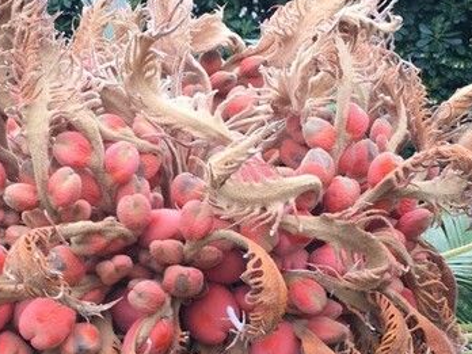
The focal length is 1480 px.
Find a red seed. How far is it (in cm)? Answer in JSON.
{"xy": [212, 315], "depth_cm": 84.7}
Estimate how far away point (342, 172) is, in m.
0.870
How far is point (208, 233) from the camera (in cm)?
82.6
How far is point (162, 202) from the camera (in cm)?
85.7
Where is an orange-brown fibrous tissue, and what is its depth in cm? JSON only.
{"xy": [134, 213], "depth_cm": 83.0}
